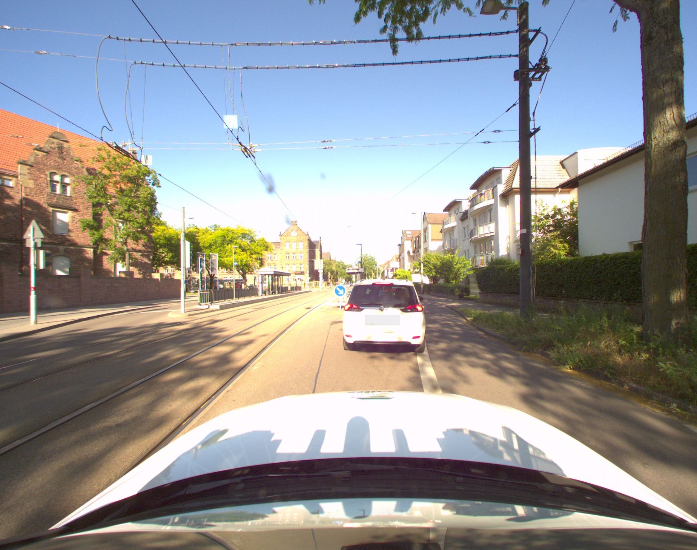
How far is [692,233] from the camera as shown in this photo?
10451 mm

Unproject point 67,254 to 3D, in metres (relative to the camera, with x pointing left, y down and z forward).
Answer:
(29.86, -2.08, 33.10)

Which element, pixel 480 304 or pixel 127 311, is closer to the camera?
pixel 480 304

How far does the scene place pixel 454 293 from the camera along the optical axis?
76.9 feet

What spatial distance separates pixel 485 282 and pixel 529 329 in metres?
11.3

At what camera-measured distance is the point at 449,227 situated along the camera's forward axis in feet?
118

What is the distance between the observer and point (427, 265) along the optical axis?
3438cm

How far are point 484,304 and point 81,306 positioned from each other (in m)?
26.7

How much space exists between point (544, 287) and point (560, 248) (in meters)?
5.54

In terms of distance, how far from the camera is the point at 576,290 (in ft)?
33.5

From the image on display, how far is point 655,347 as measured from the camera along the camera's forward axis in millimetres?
4154

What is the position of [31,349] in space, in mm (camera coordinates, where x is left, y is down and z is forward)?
(8020, 1881, 7883)

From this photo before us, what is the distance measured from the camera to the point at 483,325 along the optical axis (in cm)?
948

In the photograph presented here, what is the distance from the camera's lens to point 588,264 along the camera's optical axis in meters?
9.56

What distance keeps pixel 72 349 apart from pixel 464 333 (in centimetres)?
1074

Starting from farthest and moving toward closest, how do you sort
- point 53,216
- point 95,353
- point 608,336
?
point 53,216 > point 95,353 > point 608,336

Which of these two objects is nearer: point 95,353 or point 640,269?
point 640,269

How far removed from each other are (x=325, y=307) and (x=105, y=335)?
35.4 ft

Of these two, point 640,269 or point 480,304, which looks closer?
point 640,269

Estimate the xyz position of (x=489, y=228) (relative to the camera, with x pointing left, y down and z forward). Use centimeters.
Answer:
(-1273, -407, 2532)

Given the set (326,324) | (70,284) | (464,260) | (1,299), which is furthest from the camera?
(464,260)

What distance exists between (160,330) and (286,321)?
432 centimetres

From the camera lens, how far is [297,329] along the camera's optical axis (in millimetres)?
9638
